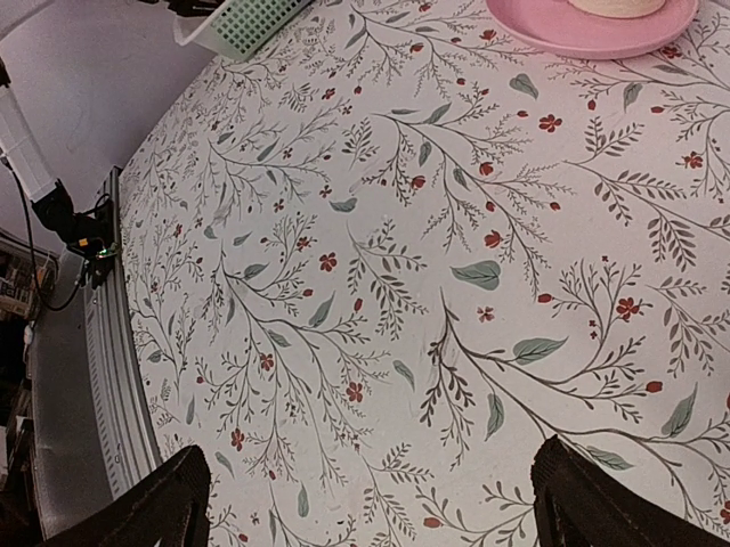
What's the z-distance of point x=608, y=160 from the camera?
That's 9 in.
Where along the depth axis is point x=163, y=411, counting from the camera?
The depth is 14 in.
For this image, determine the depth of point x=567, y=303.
Roughly 8 in from the viewpoint.
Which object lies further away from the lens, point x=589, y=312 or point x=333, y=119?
Point x=333, y=119 is farther.
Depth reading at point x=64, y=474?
Its depth is about 18 in.
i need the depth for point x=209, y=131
Roughly 20 in.
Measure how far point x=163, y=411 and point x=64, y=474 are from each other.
Roughly 15 in in a straight line.
